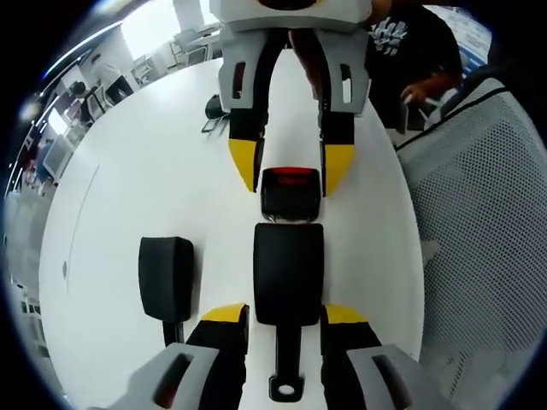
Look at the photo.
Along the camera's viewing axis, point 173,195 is 171 mm out.
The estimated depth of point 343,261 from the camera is 138 mm.
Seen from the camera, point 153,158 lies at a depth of 197 mm.
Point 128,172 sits 194 mm from the camera.
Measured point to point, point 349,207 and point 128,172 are 299 mm apart.
